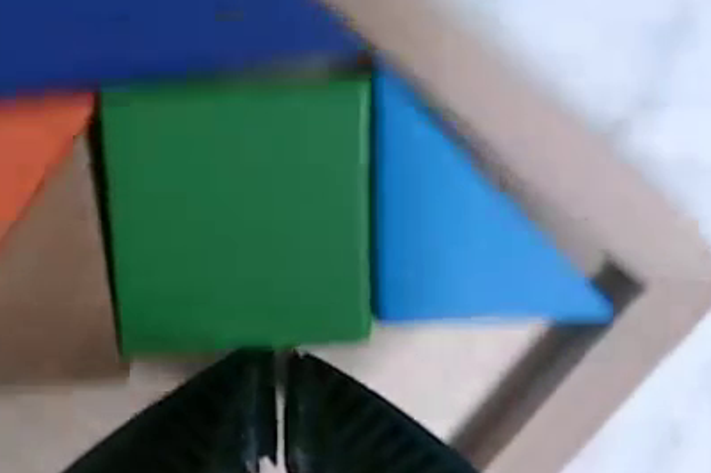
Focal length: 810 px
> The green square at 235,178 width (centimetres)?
approximately 4.0 centimetres
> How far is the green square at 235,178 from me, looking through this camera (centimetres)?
approximately 12.4 centimetres
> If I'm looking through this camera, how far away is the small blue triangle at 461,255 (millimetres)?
approximately 126 millimetres
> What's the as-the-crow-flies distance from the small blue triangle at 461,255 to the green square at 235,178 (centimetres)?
approximately 3.7 centimetres
